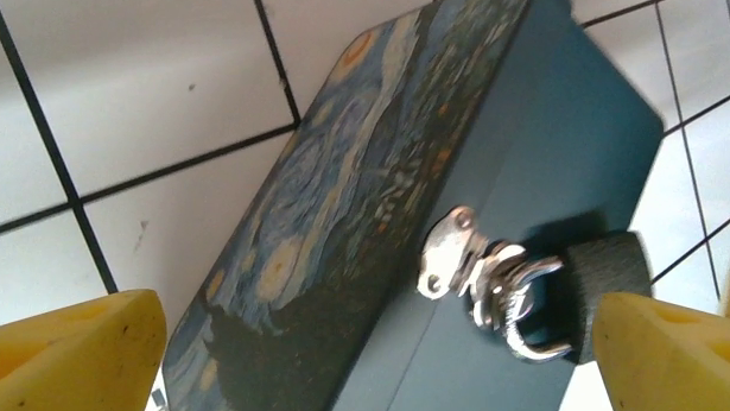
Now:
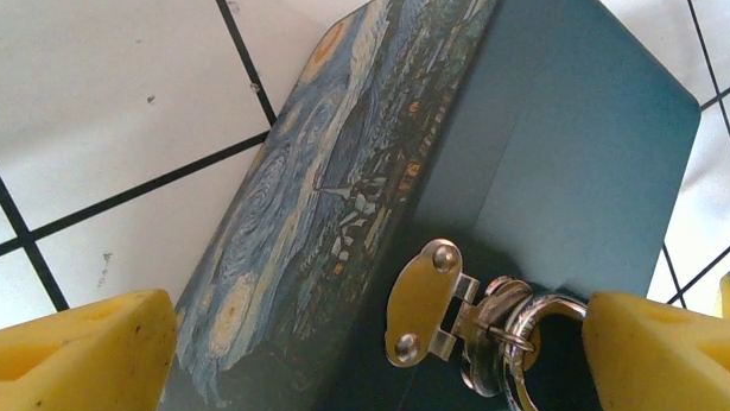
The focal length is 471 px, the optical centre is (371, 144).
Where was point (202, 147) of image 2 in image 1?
[233, 134]
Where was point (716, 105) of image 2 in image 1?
[679, 131]
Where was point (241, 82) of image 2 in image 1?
[273, 78]
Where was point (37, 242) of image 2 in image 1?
[84, 207]
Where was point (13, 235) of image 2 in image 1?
[65, 200]
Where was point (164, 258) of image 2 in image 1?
[193, 230]
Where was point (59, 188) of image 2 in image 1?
[107, 160]
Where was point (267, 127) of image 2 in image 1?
[293, 120]
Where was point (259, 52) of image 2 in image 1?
[289, 53]
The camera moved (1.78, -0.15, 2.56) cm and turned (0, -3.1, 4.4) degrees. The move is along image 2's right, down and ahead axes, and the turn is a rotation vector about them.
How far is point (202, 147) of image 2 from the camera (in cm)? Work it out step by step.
Match in image 1: (233, 134)
Lens distortion: small
Corrected for the turn = (233, 134) rotated by (0, 3.1, -4.4) degrees = (260, 144)
Disparity in x = 260 − 202 = 58 px
Pixels from centre = 260 − 371 = -111 px
Depth = (focal length × move right − pixels from centre × move ahead) / disparity = (471 × 1.78 − (-111) × 2.56) / 58 = (838.38 − (-284.16)) / 58 = 1122.54 / 58 = 19.4 cm
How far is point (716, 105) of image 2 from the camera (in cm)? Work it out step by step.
Match in image 1: (679, 131)
Lens distortion: small
Corrected for the turn = (679, 131) rotated by (0, 3.1, -4.4) degrees = (715, 105)
Disparity in x = 715 − 716 = -1 px, too small to triangulate
Depth by eye ≈ 33.0 cm
